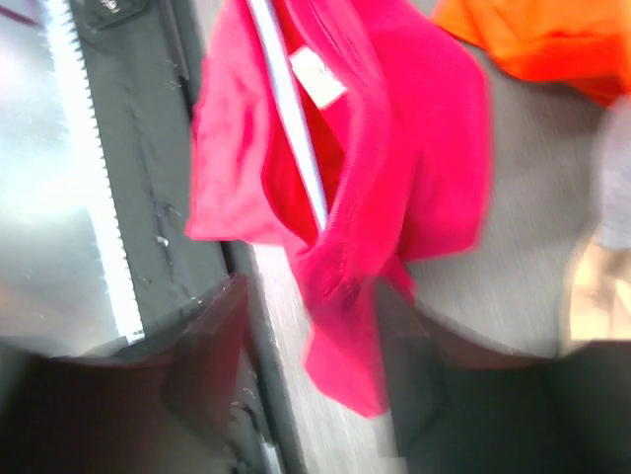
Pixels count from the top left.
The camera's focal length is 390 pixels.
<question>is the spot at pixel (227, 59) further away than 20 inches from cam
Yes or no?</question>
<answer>no</answer>
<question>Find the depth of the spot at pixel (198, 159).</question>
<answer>I'd say 381 millimetres.</answer>
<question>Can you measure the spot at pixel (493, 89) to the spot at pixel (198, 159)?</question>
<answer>278 millimetres or so.</answer>
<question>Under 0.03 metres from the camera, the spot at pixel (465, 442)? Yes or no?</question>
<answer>no</answer>
